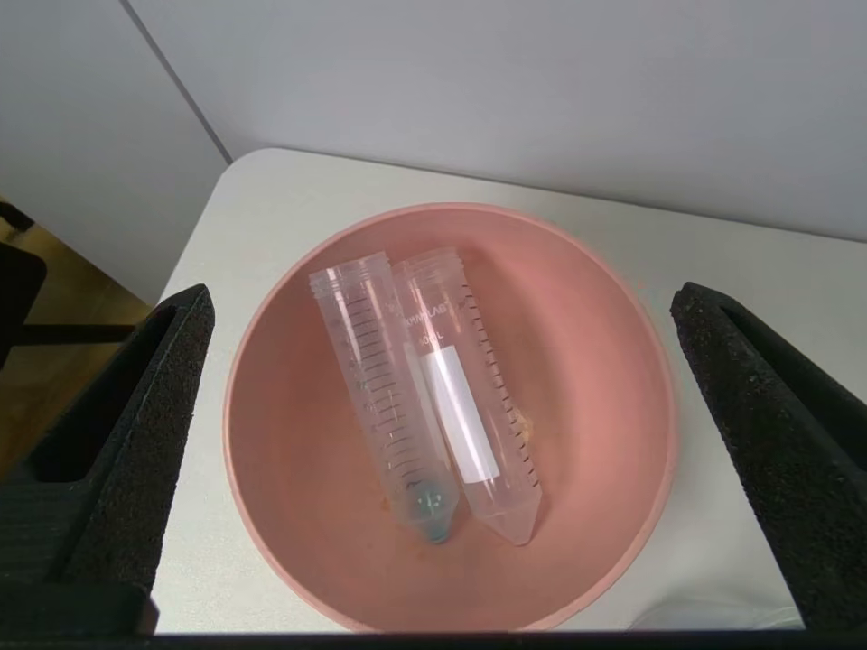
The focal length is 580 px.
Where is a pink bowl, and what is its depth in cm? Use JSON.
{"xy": [384, 580], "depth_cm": 21.1}
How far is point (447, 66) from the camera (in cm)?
24.8
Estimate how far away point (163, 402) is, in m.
0.095
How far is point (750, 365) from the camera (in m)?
0.093
